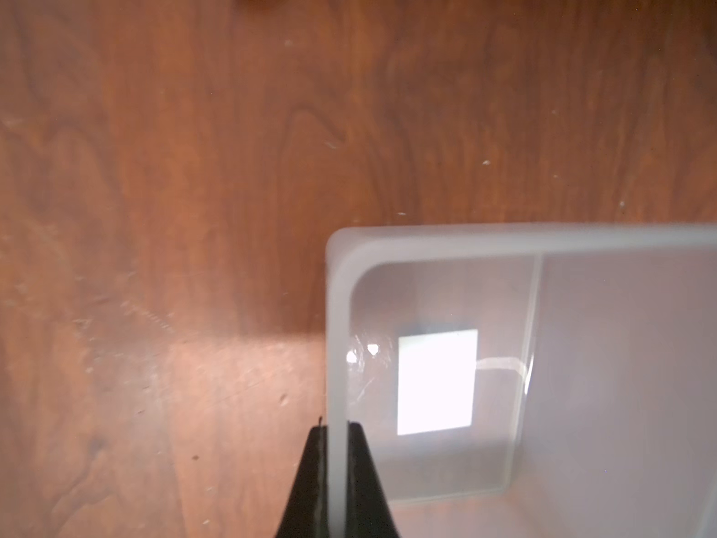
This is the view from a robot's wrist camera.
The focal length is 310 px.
### Sideways, where's the white square compared to the fingertips? In cm, please. Return JSON. Use signs: + is left.
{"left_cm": -4.5}

### How far sideways must you move the gripper to be aligned with the translucent storage box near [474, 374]? In cm, please. Return JSON. Positive means left.
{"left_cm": -6.3}

### How much approach distance remains between the fingertips and the white square? In cm, please. Return JSON.
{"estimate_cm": 4.7}

